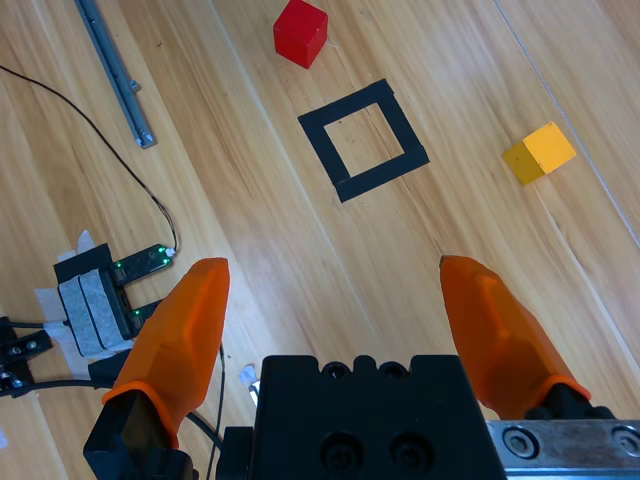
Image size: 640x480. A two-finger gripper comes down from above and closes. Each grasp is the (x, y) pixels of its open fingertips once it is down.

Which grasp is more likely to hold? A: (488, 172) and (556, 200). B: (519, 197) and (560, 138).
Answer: B

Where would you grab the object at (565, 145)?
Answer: [[498, 143], [565, 170]]

